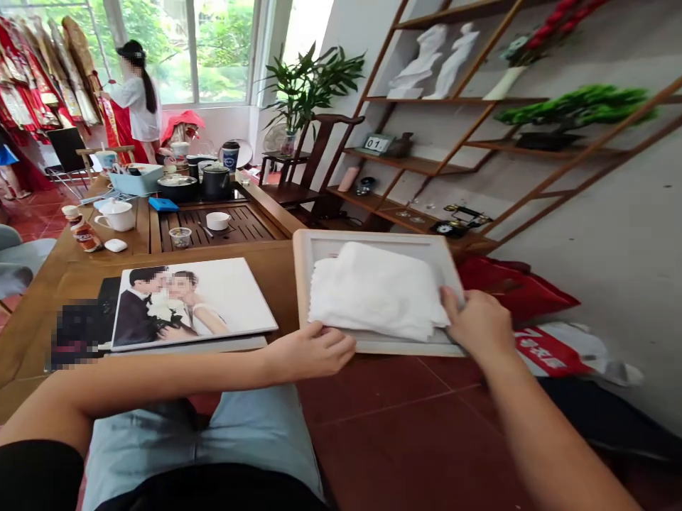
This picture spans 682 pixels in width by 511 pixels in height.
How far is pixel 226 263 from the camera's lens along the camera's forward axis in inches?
16.91

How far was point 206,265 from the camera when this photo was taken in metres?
0.40

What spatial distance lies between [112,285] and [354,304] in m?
0.43

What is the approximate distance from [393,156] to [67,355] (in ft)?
6.37

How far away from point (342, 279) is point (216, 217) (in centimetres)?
50.7

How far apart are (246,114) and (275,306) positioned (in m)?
3.70

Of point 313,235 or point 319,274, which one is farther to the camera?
point 313,235

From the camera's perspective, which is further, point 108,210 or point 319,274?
point 108,210

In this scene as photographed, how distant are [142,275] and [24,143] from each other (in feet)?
11.51

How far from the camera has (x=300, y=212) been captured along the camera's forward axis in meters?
2.31

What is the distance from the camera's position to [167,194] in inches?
31.90

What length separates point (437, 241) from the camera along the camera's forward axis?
573 mm

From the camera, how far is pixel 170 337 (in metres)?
0.27

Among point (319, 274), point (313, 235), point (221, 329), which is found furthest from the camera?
point (313, 235)

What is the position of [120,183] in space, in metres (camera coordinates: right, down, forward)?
(-0.796, -0.405, 0.649)

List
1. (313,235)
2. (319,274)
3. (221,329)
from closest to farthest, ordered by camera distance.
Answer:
(221,329)
(319,274)
(313,235)

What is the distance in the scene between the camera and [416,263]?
46.9 cm

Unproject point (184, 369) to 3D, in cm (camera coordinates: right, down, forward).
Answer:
(-14.9, 16.9, 20.2)

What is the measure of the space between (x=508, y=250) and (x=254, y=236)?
1.51 metres

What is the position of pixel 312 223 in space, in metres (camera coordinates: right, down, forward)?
(-0.216, -0.373, 2.201)

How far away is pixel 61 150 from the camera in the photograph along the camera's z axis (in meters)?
1.22

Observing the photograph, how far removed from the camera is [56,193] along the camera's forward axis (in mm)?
1669

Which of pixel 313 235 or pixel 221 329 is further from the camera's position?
pixel 313 235
